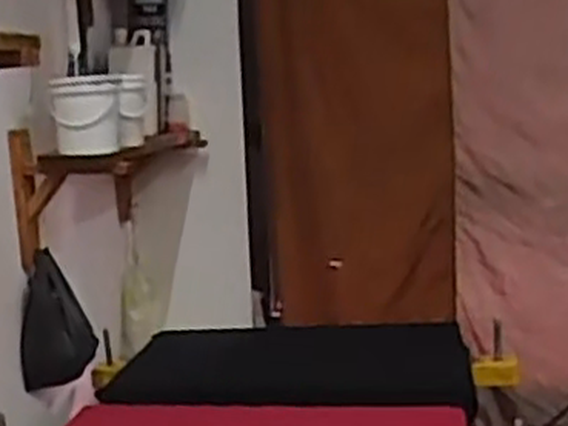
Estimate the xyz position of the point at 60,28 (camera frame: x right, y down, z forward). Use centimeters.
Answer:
(-39.4, -32.4, 162.5)

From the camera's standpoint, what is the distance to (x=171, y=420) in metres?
1.494

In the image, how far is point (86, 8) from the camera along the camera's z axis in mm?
1818

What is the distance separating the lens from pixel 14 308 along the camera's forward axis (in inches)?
63.53

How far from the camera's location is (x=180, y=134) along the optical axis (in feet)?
6.693

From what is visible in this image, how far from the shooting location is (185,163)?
2077 mm

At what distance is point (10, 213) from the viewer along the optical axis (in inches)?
61.46

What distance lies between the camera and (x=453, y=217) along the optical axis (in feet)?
7.043

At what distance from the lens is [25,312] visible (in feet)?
5.366

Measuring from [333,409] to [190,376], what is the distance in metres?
0.384

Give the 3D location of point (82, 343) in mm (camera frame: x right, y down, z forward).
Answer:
(-379, 245, 1702)

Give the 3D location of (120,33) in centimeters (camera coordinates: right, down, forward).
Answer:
(-35.4, -38.3, 200.3)

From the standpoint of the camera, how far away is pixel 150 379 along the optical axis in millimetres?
1771
